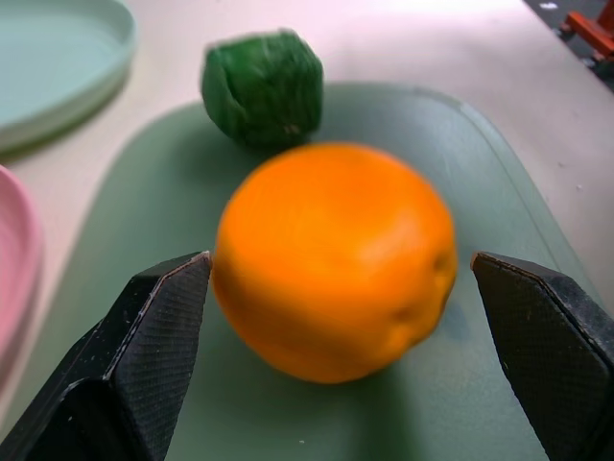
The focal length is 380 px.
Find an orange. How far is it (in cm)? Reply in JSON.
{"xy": [333, 276], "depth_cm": 8.4}
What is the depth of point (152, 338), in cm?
6.8
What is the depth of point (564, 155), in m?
0.190
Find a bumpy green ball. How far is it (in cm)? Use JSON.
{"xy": [263, 81], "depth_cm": 16.6}
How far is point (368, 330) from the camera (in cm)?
8.8
